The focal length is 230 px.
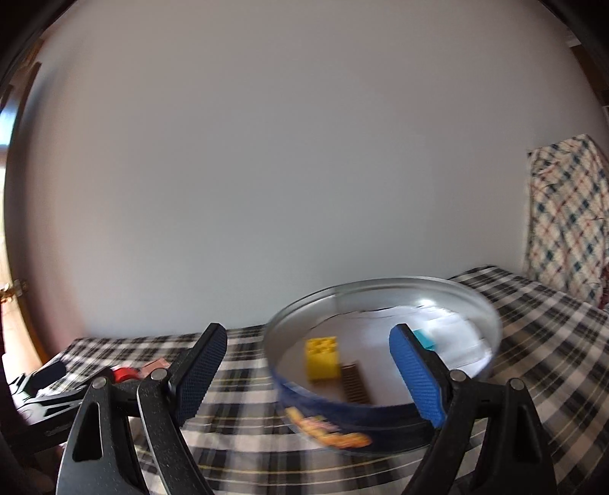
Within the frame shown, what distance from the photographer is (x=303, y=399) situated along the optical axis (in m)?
0.14

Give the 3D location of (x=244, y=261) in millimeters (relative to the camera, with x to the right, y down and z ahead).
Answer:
(-111, -1, 408)

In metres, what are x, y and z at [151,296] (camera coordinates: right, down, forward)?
(-0.322, 0.071, 0.407)

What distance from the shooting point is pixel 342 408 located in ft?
0.41

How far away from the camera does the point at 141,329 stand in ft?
1.35

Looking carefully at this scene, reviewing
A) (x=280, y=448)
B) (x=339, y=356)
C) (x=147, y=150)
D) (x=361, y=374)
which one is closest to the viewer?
(x=280, y=448)

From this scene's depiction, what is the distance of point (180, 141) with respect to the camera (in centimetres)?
35.4

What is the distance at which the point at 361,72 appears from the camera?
33.9 cm

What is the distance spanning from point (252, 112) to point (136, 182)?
272 mm

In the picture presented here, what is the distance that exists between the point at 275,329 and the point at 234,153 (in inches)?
11.89

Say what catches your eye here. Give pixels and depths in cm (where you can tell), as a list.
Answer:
- teal brick [426, 338]
- draped checked fabric [563, 221]
- yellow brick [322, 358]: 22.0 cm
- tin [380, 415]: 11.8 cm

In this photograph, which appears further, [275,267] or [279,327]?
[275,267]

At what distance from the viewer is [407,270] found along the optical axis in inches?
17.09

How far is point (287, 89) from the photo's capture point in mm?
344

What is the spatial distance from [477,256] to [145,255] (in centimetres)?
72.8

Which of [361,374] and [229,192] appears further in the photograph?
[229,192]

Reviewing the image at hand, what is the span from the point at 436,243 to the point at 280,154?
34.9cm

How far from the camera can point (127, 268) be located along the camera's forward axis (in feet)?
1.29
